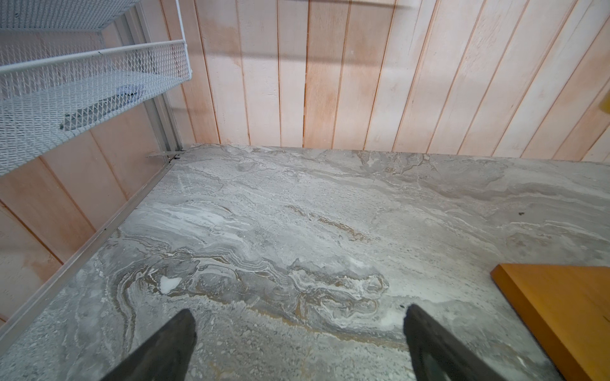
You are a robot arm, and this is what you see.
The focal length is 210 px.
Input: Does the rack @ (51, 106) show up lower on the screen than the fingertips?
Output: No.
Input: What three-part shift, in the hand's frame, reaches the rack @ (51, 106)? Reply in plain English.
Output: 0.204 meters to the left, 0.070 meters up and 0.126 meters forward, gripper frame.
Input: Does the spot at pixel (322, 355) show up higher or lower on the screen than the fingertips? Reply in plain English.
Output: In the shot, the spot at pixel (322, 355) appears lower than the fingertips.
